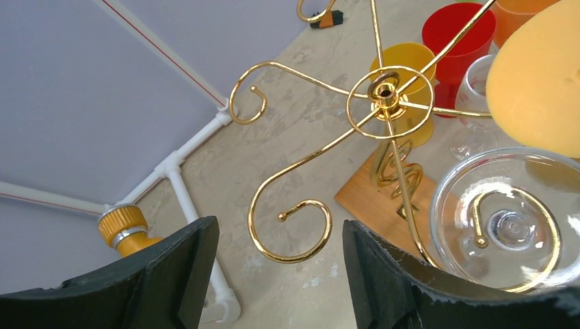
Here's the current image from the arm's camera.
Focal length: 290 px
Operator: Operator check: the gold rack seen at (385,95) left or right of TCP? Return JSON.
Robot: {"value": "right"}
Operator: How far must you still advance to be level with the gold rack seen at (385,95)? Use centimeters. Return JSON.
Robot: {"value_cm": 8.0}
